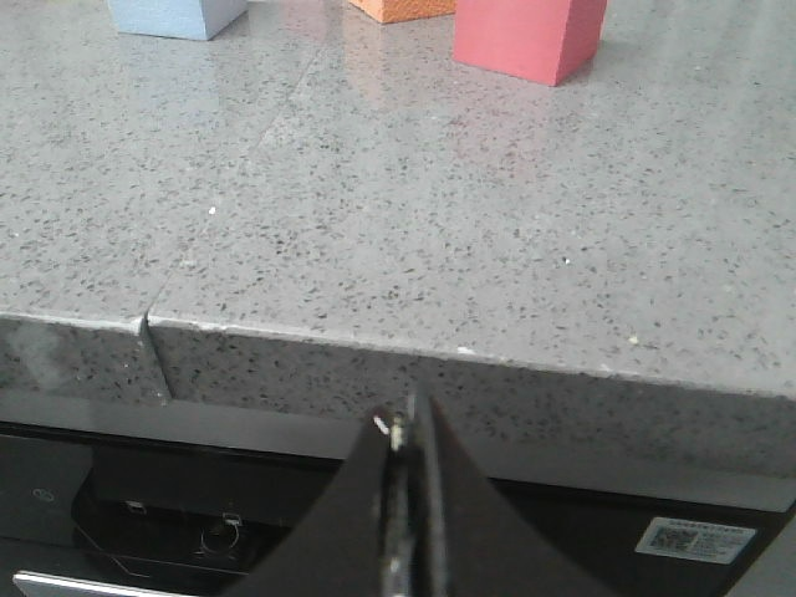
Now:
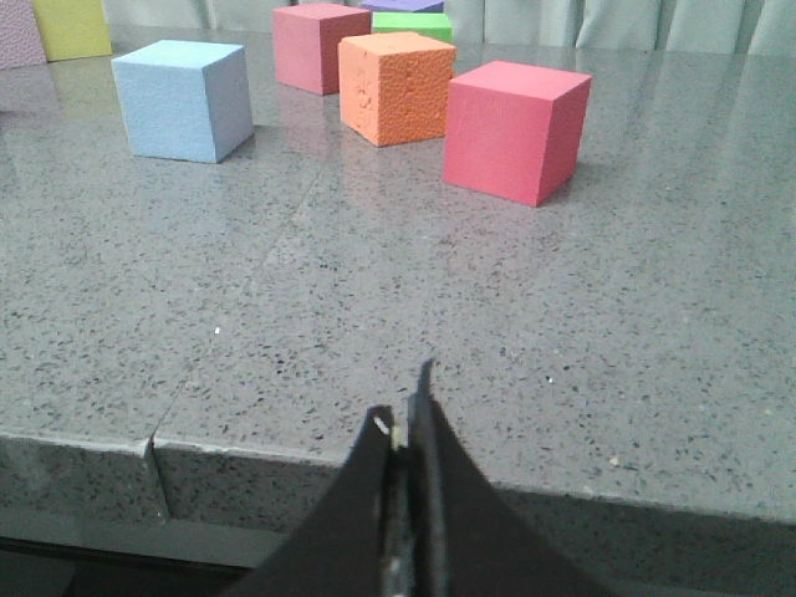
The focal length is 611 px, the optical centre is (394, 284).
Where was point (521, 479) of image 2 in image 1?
[535, 357]
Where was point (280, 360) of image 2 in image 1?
[280, 240]
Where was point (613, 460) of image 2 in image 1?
[633, 339]
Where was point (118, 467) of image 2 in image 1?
[113, 345]
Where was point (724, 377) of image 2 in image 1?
[752, 258]
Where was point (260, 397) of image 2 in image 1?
[259, 276]
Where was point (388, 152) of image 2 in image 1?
[393, 29]
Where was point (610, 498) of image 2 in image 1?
[628, 376]
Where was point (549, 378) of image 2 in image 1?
[565, 259]
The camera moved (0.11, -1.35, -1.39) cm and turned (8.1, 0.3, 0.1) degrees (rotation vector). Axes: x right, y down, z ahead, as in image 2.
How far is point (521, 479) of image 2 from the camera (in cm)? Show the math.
In image 1: (535, 357)
Lens distortion: small
Without the rotation = (535, 357) rotated by (-8.1, -0.3, -0.1) degrees = (536, 446)
Shift in y = 446 − 479 = -33 px
Pixels from centre = 446 − 284 = 162 px
Depth = (focal length × move down − pixels from centre × move ahead) ÷ shift = (611 × (-1.35) − 162 × (-1.39)) ÷ (-33) = (-824.85 − (-225.18)) ÷ (-33) = -599.67 ÷ (-33) = 18.2 cm
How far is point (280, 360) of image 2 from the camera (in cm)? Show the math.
In image 1: (280, 240)
Lens distortion: small
Without the rotation = (280, 240) rotated by (-8.1, -0.3, -0.1) degrees = (277, 327)
Shift in y = 327 − 360 = -33 px
Pixels from centre = 327 − 284 = 43 px
Depth = (focal length × move down − pixels from centre × move ahead) ÷ shift = (611 × (-1.35) − 43 × (-1.39)) ÷ (-33) = (-824.85 − (-59.77)) ÷ (-33) = -765.08 ÷ (-33) = 23.2 cm
